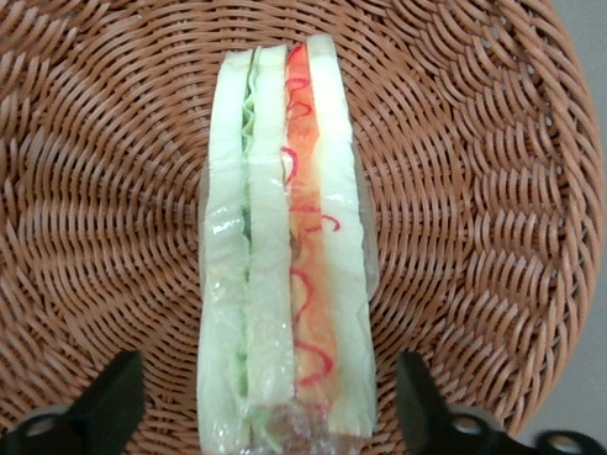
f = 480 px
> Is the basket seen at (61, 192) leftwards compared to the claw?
Yes
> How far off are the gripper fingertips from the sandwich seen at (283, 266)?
0.044 m
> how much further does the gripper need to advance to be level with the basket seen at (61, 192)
0.075 m
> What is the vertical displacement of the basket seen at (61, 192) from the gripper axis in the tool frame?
0.050 m up
